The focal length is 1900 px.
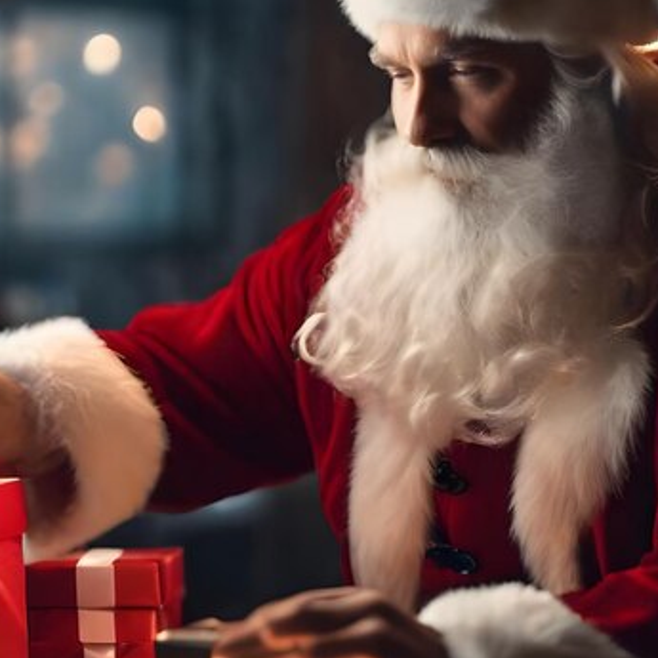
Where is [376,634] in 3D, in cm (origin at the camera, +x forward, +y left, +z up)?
(119, -3, -19)

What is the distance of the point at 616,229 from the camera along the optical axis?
1611mm

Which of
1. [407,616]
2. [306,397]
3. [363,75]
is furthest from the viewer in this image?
[363,75]

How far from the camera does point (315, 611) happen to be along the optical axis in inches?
47.5

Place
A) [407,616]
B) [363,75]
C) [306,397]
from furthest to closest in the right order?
1. [363,75]
2. [306,397]
3. [407,616]

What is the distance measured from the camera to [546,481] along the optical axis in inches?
60.7

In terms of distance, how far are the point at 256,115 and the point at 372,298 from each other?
2.79 metres

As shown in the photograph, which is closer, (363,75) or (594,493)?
(594,493)

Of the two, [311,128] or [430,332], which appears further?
[311,128]

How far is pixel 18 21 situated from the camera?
4.50 meters

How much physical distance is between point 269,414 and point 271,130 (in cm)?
258

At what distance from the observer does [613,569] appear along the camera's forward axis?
153 cm

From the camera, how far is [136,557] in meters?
1.57

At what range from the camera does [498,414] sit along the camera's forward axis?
1.60 m

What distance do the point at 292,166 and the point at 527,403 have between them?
2839 mm

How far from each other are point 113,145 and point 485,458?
3117 mm

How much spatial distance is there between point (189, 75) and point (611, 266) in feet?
10.4

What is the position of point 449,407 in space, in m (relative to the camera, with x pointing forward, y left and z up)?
(1.63, -0.10, -0.07)

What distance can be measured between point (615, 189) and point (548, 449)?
236 millimetres

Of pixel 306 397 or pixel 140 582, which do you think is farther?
pixel 306 397

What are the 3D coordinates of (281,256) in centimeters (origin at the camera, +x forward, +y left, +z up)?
(195, 5, 7)

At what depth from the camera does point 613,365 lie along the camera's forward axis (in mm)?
1551

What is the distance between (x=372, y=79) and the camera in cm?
433
